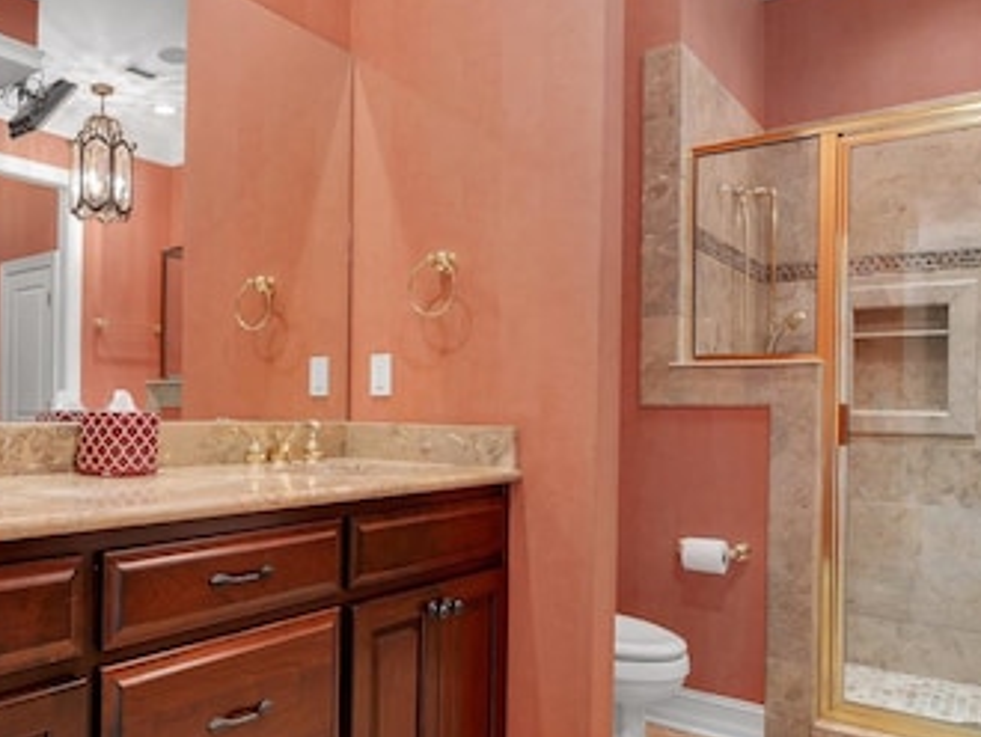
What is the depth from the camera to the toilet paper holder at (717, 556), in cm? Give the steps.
Opposite edges: (676, 550), (748, 557)
True size across the line of sight ≈ 23.4 cm
Apparent size = √((748 − 676)² + (557 − 550)²) = 72 px
Focal length ≈ 830 px
Distance = focal length × true size / apparent size = 830 × 23.4 / 72 = 269.8 cm
